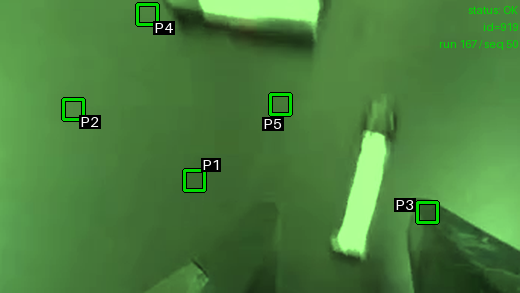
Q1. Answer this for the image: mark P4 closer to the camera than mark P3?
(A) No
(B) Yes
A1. (A) No

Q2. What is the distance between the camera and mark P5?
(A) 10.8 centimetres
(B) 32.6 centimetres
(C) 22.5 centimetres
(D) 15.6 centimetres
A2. (D) 15.6 centimetres

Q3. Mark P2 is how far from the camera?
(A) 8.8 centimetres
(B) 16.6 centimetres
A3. (B) 16.6 centimetres

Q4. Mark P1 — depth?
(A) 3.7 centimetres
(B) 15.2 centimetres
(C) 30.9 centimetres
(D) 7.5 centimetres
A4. (B) 15.2 centimetres

